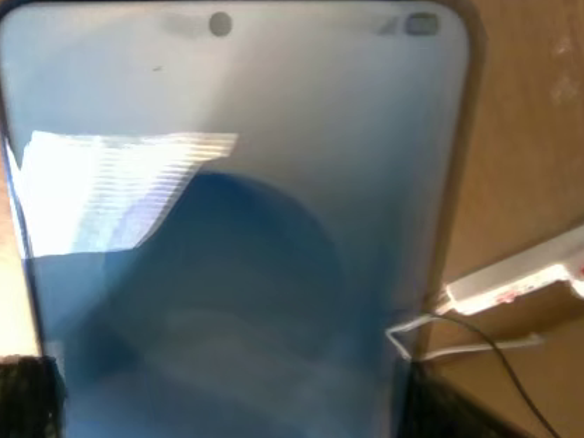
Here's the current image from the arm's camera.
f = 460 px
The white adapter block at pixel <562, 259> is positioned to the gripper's right.
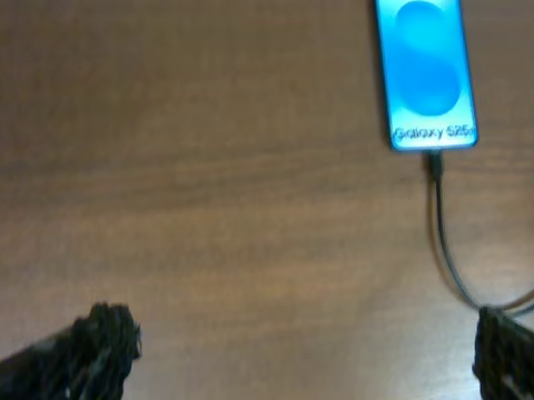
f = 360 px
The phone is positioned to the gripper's right.
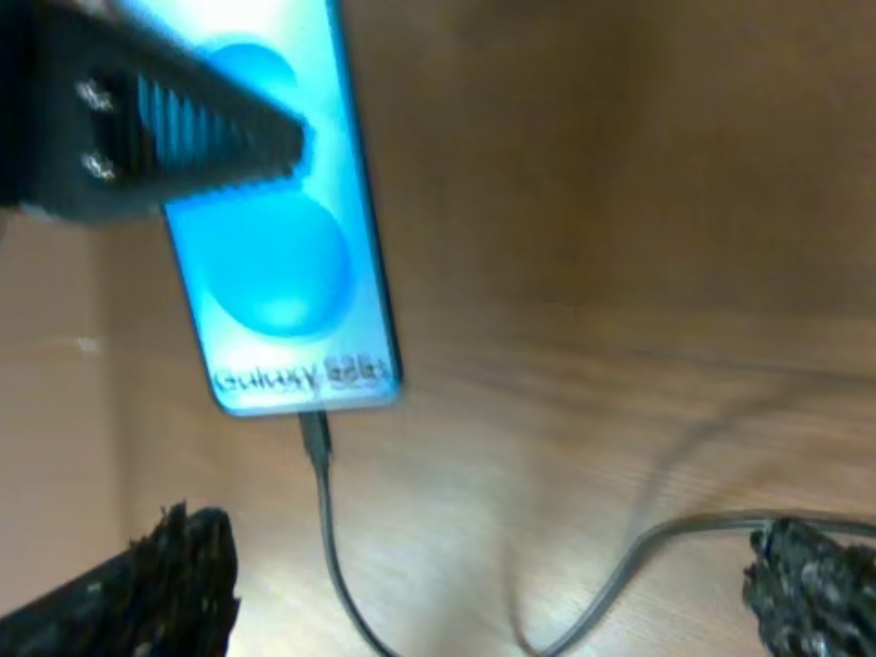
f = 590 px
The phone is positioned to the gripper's left.
